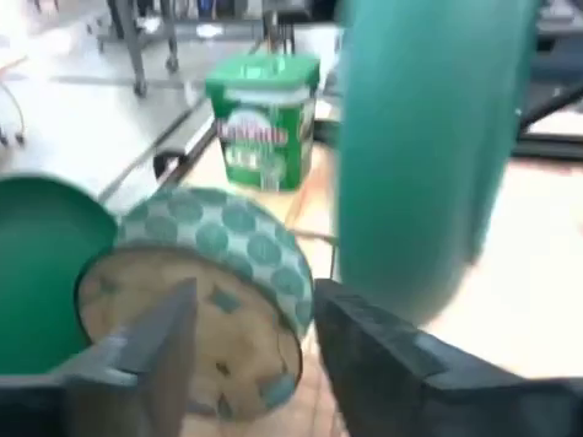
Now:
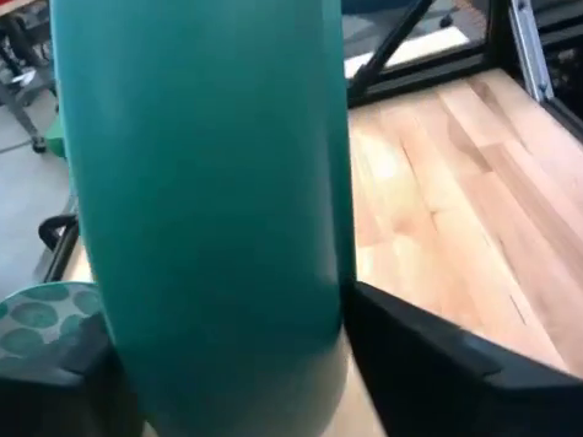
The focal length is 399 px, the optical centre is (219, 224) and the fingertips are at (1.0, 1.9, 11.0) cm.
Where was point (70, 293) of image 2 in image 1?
[225, 205]
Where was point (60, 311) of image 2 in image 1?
[206, 214]
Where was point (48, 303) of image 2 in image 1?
[202, 205]
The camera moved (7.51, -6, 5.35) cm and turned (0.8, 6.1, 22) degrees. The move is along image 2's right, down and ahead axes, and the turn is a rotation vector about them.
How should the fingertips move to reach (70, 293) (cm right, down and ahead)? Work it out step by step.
Match in image 1: (225, 205)
Lens distortion: small
Without the rotation = (225, 205) rotated by (-0.8, -6.1, -22) degrees = (177, 218)
Disparity in x = 177 − 70 = 107 px
Pixels from centre = 177 − 219 = -42 px
Depth = (focal length × move right − pixels from centre × move ahead) / disparity = (399 × 7.51 − (-42) × 5.35) / 107 = (2996.49 − (-224.7)) / 107 = 3221.19 / 107 = 30.1 cm
Right of the camera = (x − centre x) × depth / focal length = (70 − 219) × 30.1 / 399 = -11.2 cm
Down from the camera = (y − centre y) × depth / focal length = (293 − 224) × 30.1 / 399 = 5.2 cm
From the fingertips = (right, down, depth) − fingertips = (-11.2, 5.2, 30.1) − (1.0, 1.9, 11.0) = (-12.2, 3.3, 19.1) cm
Between the fingers? no
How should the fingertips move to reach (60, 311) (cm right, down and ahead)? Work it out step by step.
Match in image 1: (206, 214)
Lens distortion: small
Without the rotation = (206, 214) rotated by (-0.8, -6.1, -22) degrees = (162, 233)
Disparity in x = 162 − 60 = 102 px
Pixels from centre = 162 − 219 = -57 px
Depth = (focal length × move right − pixels from centre × move ahead) / disparity = (399 × 7.51 − (-57) × 5.35) / 102 = (2996.49 − (-304.95)) / 102 = 3301.44 / 102 = 32.4 cm
Right of the camera = (x − centre x) × depth / focal length = (60 − 219) × 32.4 / 399 = -12.9 cm
Down from the camera = (y − centre y) × depth / focal length = (311 − 224) × 32.4 / 399 = 7.1 cm
From the fingertips = (right, down, depth) − fingertips = (-12.9, 7.1, 32.4) − (1.0, 1.9, 11.0) = (-13.9, 5.2, 21.4) cm
Between the fingers? no
